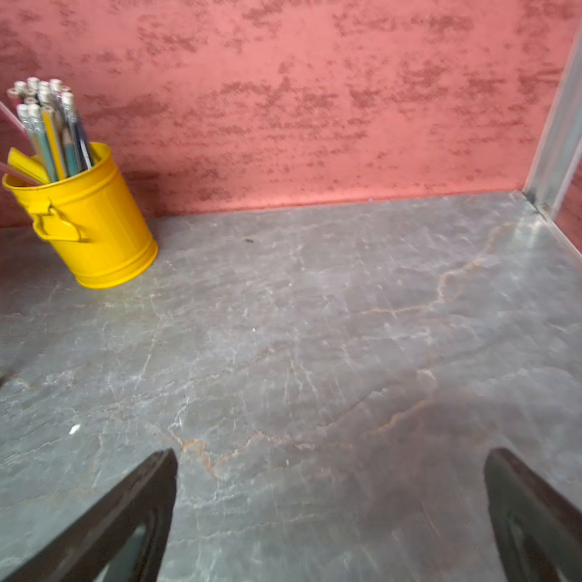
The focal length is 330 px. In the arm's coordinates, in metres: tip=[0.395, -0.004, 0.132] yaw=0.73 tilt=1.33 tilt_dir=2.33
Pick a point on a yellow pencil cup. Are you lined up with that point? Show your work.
Yellow pencil cup: at (83, 211)
Spot straight below the gripper: (347, 577)
Gap right in the picture ≈ -0.235 m
Gap up in the picture ≈ 0.234 m
Picture right, in the arm's axes = (cos(yaw), sin(yaw)) = (cos(0.73), sin(0.73)) = (0.745, 0.667)
Picture up, in the arm's axes = (-sin(yaw), cos(yaw)) = (-0.667, 0.745)
Move = gap right × picture right + gap up × picture up = -0.235 × (0.745, 0.667) + 0.234 × (-0.667, 0.745) = (-0.331, 0.018) m
New position = tip + move = (0.395, -0.004) + (-0.331, 0.018) = (0.064, 0.014) m
Length of the move = √((-0.331)² + 0.018²) = 0.331 m
Lined up (within 0.02 m)? 0.331 ≥ 0.02, so no
